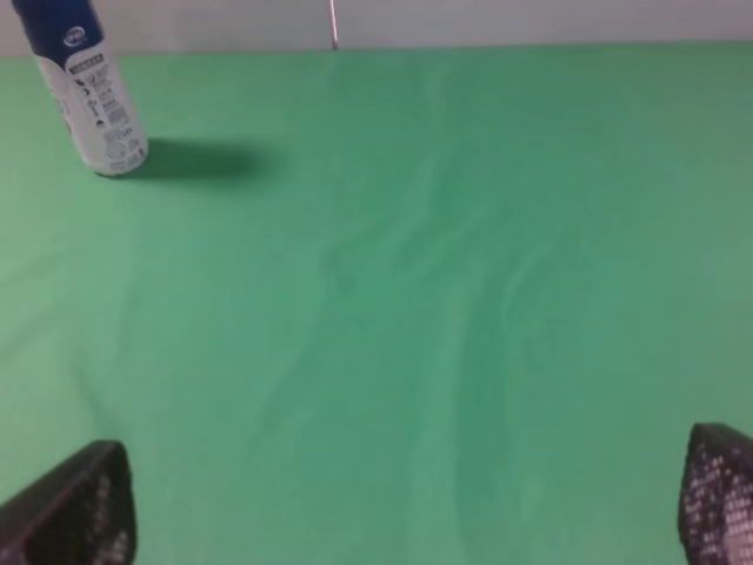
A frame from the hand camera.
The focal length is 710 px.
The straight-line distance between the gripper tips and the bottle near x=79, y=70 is 444 millimeters.
